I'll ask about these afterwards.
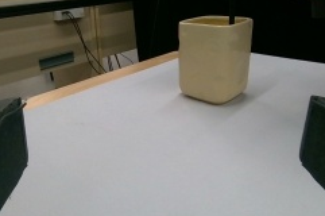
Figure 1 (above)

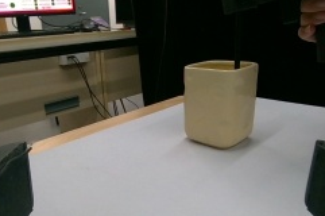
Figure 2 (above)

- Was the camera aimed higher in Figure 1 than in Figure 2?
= no
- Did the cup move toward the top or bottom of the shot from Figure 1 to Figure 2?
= bottom
